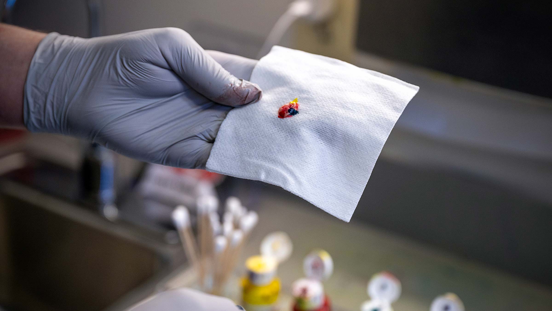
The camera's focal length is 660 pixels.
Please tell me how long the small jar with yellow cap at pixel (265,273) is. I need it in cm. 7.4 centimetres
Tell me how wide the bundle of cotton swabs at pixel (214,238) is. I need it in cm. 6.2 centimetres
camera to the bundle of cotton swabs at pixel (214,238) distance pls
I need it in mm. 614 millimetres
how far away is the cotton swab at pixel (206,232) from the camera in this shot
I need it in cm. 62.2 centimetres
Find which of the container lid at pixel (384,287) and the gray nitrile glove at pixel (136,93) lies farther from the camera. the container lid
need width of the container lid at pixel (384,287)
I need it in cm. 2.8 centimetres
